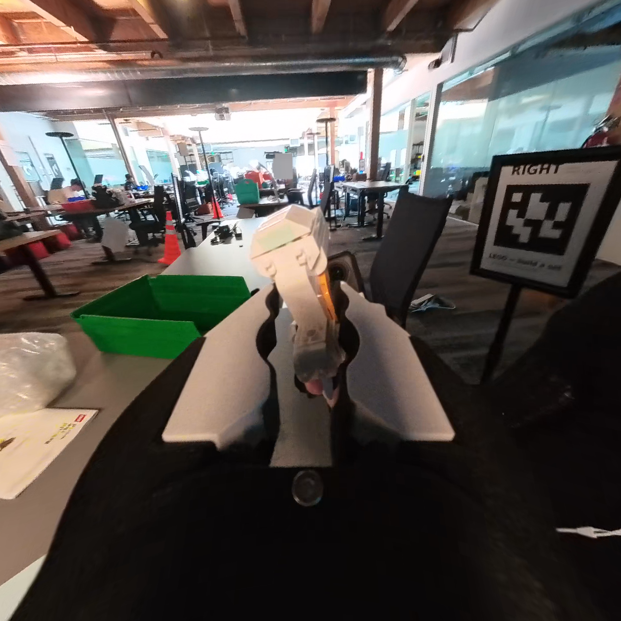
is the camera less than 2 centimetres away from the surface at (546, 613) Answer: No.
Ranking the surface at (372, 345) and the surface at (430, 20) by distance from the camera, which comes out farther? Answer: surface at (430, 20)
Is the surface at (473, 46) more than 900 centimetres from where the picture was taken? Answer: No.
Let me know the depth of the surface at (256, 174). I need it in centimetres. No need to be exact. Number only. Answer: 488
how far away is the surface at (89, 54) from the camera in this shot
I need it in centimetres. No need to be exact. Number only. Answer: 430
